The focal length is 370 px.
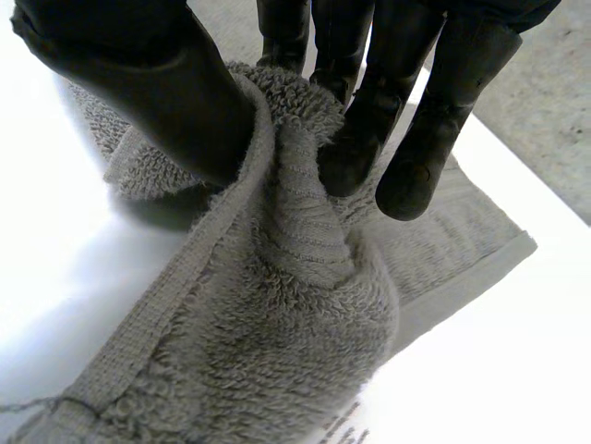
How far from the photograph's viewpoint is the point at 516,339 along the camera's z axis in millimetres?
305

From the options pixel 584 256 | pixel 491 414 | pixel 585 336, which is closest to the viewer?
pixel 491 414

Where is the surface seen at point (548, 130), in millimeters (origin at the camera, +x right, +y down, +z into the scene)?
(376, -129, 528)

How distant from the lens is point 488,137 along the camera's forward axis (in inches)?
22.08

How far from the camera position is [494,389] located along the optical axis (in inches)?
10.47

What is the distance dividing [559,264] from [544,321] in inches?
4.37

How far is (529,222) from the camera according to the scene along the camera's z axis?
0.441m

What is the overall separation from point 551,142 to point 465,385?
0.438m

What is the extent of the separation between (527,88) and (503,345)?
420 millimetres

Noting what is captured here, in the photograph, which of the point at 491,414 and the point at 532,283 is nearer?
the point at 491,414

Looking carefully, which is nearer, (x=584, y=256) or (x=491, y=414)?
(x=491, y=414)

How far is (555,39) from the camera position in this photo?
501mm

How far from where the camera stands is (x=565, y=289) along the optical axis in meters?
0.379

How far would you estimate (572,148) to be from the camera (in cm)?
51.3

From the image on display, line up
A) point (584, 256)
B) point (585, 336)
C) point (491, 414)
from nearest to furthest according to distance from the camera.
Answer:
point (491, 414)
point (585, 336)
point (584, 256)

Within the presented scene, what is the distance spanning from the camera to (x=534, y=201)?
1.594 ft

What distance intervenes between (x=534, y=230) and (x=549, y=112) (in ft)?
0.688

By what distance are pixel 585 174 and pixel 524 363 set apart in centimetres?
36.2

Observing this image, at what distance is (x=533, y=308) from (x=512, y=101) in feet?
1.170

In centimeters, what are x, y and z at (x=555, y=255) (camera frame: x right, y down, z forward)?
(30.3, 4.2, 41.5)

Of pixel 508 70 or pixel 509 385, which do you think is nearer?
pixel 509 385

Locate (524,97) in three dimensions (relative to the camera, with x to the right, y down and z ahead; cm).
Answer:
(34.8, -18.2, 54.0)

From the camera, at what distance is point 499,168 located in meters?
0.501
